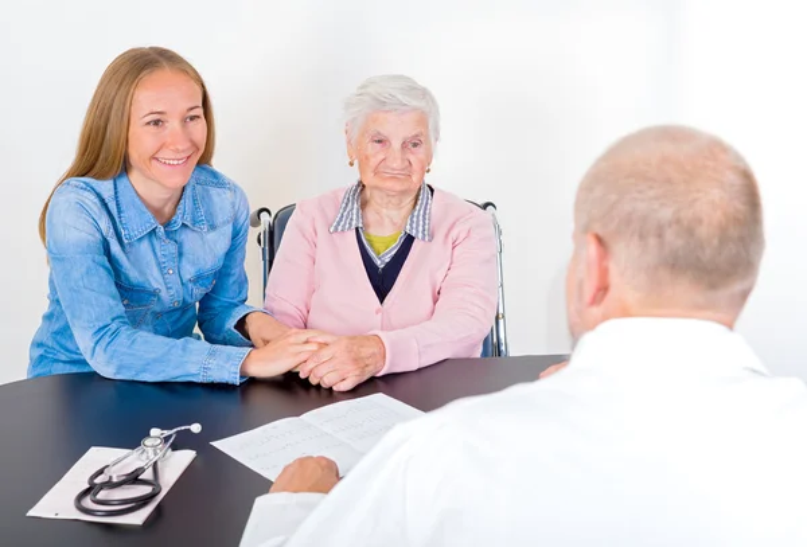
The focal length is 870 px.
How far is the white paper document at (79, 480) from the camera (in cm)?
130.2
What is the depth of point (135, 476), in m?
1.302
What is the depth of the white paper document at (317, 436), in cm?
149.2
